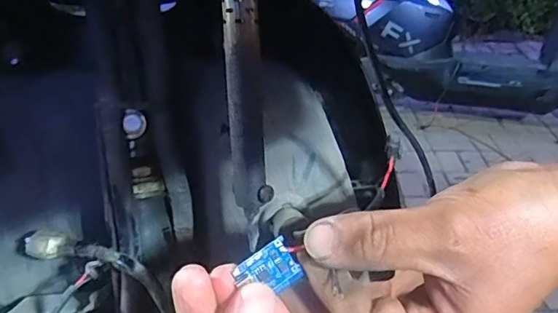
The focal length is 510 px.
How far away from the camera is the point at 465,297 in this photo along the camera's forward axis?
0.20 metres

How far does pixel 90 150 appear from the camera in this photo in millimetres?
429

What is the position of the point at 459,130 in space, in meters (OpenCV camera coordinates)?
(0.832, -0.119, 2.351)

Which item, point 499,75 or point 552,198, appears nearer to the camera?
point 552,198

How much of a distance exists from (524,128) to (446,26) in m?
0.61

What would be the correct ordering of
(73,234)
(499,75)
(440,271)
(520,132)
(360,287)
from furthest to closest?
(520,132)
(499,75)
(73,234)
(360,287)
(440,271)

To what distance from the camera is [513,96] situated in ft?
7.08

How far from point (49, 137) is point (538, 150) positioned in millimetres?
2238

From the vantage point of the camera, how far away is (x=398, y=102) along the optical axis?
2.39 meters

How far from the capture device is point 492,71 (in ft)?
7.02

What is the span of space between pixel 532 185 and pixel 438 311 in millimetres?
63

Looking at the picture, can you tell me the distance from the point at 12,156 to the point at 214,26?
0.19 metres

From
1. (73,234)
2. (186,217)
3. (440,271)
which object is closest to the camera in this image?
(440,271)

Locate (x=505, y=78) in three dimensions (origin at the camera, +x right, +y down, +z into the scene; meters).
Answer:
(0.940, -0.326, 2.119)

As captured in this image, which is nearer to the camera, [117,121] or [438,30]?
[117,121]

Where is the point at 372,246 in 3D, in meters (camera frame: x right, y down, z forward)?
(0.037, 0.035, 0.199)

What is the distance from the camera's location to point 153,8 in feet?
1.13

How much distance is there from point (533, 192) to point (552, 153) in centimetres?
222.6

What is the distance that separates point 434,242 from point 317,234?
0.05 metres

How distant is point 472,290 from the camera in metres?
0.20

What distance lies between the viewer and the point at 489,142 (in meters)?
2.33

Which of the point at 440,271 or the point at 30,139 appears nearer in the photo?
the point at 440,271

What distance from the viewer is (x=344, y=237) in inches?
8.13
